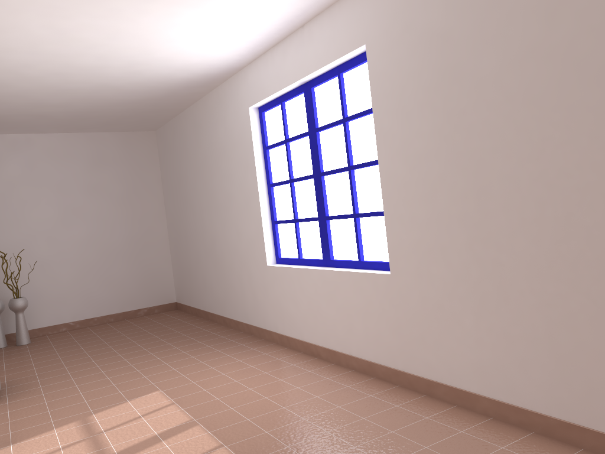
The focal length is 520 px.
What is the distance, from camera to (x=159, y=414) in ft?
10.8

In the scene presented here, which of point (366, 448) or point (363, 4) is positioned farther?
point (363, 4)

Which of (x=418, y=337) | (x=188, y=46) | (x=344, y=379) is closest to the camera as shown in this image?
(x=418, y=337)

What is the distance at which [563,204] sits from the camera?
7.34ft

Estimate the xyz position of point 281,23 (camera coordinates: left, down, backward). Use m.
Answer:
(0.15, -1.44, -3.70)

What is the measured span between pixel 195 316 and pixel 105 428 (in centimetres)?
344

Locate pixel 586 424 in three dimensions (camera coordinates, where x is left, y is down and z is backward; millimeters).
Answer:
(-1226, 853, -2262)

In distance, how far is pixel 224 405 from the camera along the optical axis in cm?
331

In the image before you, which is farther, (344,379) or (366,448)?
(344,379)

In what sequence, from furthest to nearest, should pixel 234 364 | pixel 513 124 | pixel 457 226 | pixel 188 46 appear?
pixel 234 364 → pixel 188 46 → pixel 457 226 → pixel 513 124

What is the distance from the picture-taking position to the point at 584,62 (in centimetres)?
209

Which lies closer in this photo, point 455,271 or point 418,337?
point 455,271

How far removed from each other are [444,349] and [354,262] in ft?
3.32

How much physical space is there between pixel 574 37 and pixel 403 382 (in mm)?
2135

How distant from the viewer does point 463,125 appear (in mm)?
2649

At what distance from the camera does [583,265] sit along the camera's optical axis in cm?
219

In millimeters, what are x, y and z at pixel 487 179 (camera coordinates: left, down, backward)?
(-905, -232, -2560)

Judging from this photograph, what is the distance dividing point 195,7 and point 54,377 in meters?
3.24

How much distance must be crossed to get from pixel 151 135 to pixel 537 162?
19.4 feet

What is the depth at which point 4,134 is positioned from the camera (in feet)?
20.8

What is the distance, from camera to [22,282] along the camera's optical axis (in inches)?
252

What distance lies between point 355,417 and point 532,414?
0.91 m

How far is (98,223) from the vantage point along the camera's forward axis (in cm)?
686
